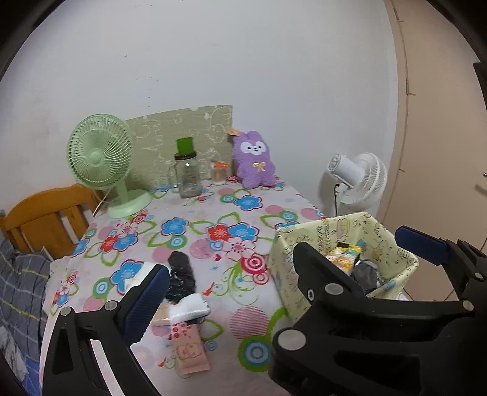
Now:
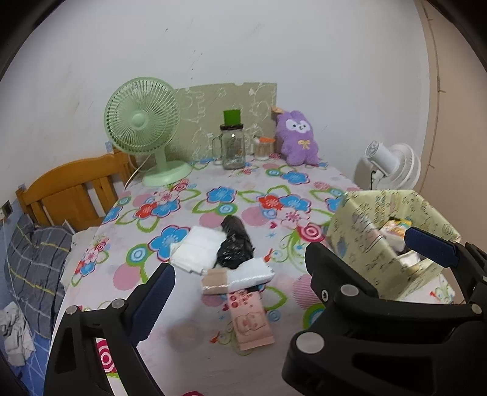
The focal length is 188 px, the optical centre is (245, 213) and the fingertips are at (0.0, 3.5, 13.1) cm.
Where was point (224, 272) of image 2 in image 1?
[166, 306]
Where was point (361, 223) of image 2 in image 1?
[288, 263]
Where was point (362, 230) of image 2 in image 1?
[289, 270]
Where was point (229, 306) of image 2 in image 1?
[172, 336]
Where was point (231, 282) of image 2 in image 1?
[172, 316]
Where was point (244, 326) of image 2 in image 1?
[184, 354]
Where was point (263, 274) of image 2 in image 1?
[200, 309]
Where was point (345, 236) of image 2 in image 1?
[279, 272]
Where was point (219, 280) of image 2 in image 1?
[163, 314]
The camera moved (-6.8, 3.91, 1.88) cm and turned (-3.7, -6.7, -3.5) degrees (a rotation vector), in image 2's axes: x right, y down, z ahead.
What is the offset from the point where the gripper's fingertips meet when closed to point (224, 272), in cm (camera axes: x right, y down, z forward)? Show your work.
In image 1: (166, 306)
Lens distortion: too large to triangulate
Depth ~ 23.8 cm
Right of the camera ~ -2.8 cm
Down from the camera ~ 7.8 cm
Offset = (right, down, depth) - fingertips = (-2.8, 7.8, 23.8) - (0.0, 3.5, 13.1) = (-2.8, 4.3, 10.7) cm
Between the fingers? no
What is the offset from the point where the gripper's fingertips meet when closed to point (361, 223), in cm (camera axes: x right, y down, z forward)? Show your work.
In image 1: (288, 263)
Lens distortion: too large to triangulate
Depth ~ 20.2 cm
Right of the camera ~ 14.4 cm
Down from the camera ~ 1.3 cm
Offset = (right, down, depth) - fingertips = (14.4, 1.3, 20.2) - (0.0, 3.5, 13.1) = (14.4, -2.2, 7.1) cm
Between the fingers? no
